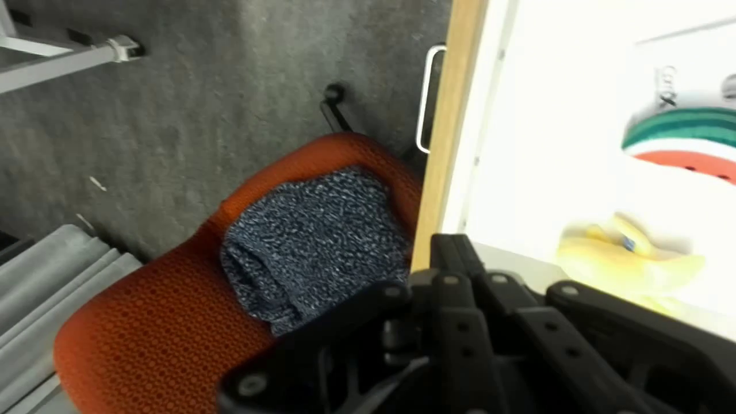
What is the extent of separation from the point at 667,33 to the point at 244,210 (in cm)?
79.5

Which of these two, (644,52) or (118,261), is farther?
(118,261)

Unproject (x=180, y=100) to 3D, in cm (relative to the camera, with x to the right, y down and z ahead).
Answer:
(-77.9, -44.3, 173.6)

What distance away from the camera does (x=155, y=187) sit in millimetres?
2145

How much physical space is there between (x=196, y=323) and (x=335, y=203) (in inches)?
14.05

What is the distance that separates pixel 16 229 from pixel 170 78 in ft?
8.022

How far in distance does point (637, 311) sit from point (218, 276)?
892 mm

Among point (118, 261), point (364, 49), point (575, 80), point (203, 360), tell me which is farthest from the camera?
point (118, 261)

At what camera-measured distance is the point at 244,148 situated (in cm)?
172.8

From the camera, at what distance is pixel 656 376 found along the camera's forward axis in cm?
10.1

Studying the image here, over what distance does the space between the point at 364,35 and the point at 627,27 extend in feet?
3.224

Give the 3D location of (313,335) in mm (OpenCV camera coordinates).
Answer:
(-14, 31, 101)

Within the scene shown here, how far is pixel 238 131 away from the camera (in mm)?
1691

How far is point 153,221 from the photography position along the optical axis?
7.601 ft

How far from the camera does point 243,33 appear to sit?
142.8 centimetres

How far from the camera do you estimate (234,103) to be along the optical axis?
1.618 meters

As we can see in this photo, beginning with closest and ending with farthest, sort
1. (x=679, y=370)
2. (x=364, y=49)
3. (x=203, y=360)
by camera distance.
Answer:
(x=679, y=370)
(x=203, y=360)
(x=364, y=49)

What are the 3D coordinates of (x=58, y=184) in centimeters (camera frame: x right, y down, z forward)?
(-187.2, -14.1, 253.8)

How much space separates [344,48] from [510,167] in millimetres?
982

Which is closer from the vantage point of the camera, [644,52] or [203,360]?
[644,52]

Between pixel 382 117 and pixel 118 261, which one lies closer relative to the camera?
pixel 382 117

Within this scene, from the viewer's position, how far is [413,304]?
0.123m

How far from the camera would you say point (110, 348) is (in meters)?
0.727
